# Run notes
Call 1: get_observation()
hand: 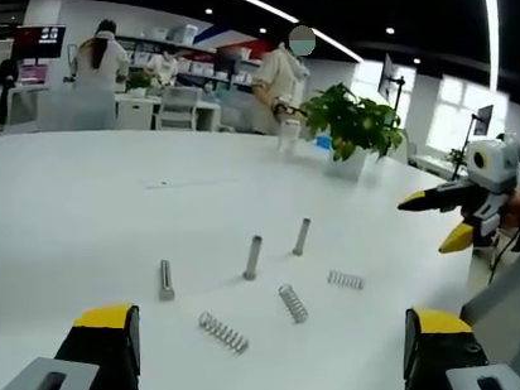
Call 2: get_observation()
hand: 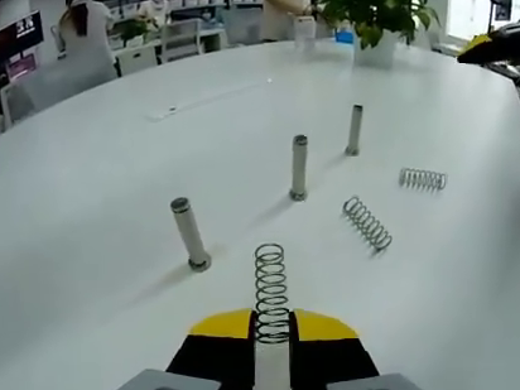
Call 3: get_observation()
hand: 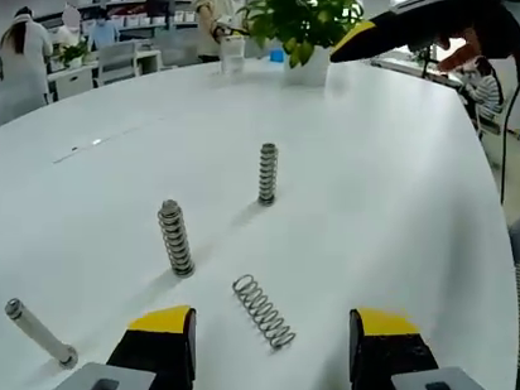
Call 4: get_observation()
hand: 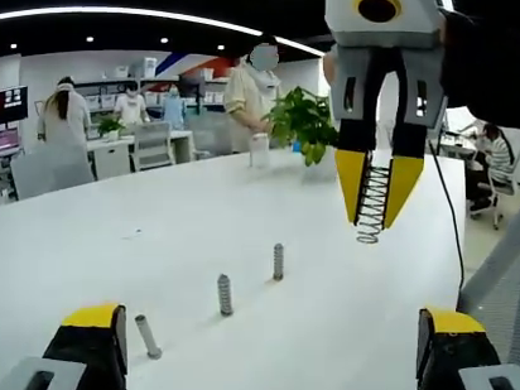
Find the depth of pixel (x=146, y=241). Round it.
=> about 50 cm
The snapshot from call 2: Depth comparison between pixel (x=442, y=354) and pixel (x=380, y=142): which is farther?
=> pixel (x=380, y=142)
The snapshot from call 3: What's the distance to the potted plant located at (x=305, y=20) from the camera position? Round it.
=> about 60 cm
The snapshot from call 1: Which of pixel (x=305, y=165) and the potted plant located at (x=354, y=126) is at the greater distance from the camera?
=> pixel (x=305, y=165)
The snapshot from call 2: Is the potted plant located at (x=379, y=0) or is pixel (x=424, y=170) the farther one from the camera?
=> the potted plant located at (x=379, y=0)
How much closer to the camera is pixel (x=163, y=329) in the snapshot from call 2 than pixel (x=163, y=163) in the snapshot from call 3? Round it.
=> 17 cm
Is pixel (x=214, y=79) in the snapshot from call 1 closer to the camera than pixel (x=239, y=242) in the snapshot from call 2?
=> no
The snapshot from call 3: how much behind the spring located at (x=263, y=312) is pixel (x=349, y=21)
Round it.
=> about 44 cm
